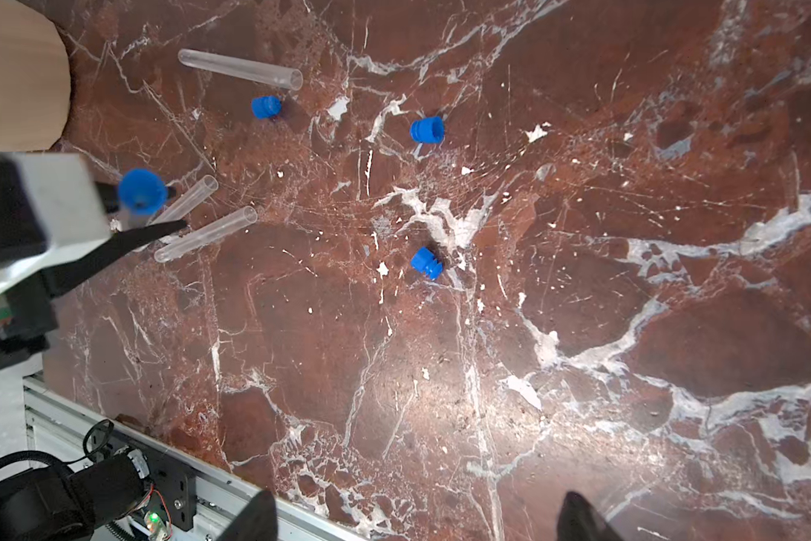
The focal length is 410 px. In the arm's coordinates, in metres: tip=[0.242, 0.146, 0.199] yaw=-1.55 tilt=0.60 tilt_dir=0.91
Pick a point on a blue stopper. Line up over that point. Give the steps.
Blue stopper: at (425, 264)
Spot straight below the gripper: (556, 332)
Offset right in the image ≈ -0.086 m
Offset up in the image ≈ 0.039 m
Image right, in the arm's axes = (cos(yaw), sin(yaw)) = (cos(-1.55), sin(-1.55)) = (0.021, -1.000)
Image up, in the arm's axes = (-sin(yaw), cos(yaw)) = (1.000, 0.021)
Move = offset right * image right + offset up * image up = -0.086 * (0.021, -1.000) + 0.039 * (1.000, 0.021) = (0.037, 0.087) m
Target = tip + move = (0.242, 0.146) + (0.037, 0.087) = (0.279, 0.233) m
Distance to move = sqrt(0.037^2 + 0.087^2) = 0.095 m
Lined up before moving (within 0.02 m)? 0.095 >= 0.02, so no
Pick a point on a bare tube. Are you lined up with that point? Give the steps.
Bare tube: at (272, 74)
Spot straight below the gripper: (556, 332)
Offset right in the image ≈ -0.228 m
Offset up in the image ≈ 0.180 m
Image right, in the arm's axes = (cos(yaw), sin(yaw)) = (cos(-1.55), sin(-1.55)) = (0.021, -1.000)
Image up, in the arm's axes = (-sin(yaw), cos(yaw)) = (1.000, 0.021)
Move = offset right * image right + offset up * image up = -0.228 * (0.021, -1.000) + 0.180 * (1.000, 0.021) = (0.175, 0.232) m
Target = tip + move = (0.242, 0.146) + (0.175, 0.232) = (0.417, 0.378) m
Distance to move = sqrt(0.175^2 + 0.232^2) = 0.291 m
Lined up (within 0.02 m)? 0.291 >= 0.02, so no
